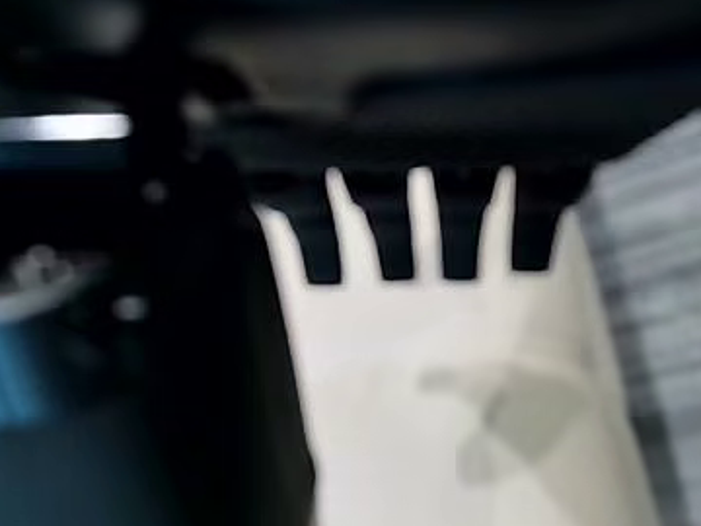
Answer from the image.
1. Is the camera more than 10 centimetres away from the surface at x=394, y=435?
yep
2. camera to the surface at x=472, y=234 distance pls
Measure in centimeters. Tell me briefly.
11.3 centimetres.
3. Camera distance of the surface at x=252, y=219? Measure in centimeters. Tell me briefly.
I'd estimate 7.1 centimetres.
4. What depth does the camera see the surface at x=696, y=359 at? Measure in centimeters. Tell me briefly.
About 56.3 centimetres from the camera.
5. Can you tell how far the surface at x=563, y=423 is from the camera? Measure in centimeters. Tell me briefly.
I'd say 23.1 centimetres.
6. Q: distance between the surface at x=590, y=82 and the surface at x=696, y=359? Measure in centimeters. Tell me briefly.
It comes to 62.4 centimetres.
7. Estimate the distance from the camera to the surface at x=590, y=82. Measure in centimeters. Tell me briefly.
The depth is 5.3 centimetres.
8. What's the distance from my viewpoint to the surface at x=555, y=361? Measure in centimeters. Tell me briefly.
The surface at x=555, y=361 sits about 24.1 centimetres away.
